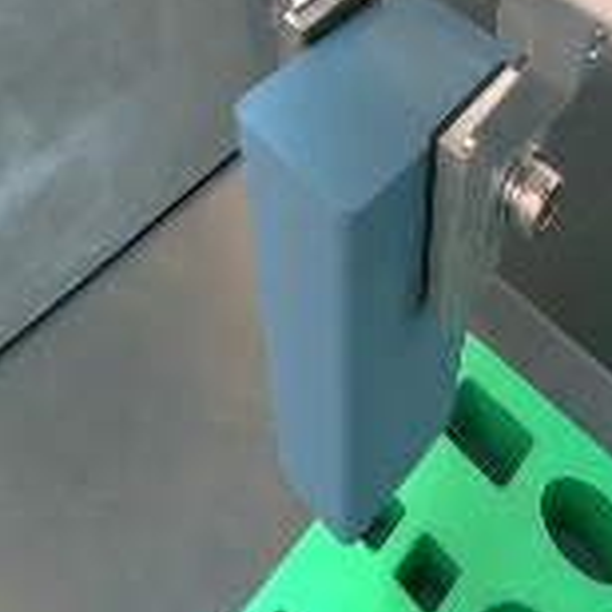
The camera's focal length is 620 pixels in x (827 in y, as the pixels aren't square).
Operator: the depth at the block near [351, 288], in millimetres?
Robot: Roughly 116 mm from the viewpoint.
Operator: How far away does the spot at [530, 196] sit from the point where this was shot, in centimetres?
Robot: Around 11.2 cm.
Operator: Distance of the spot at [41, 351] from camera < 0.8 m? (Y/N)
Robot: Y
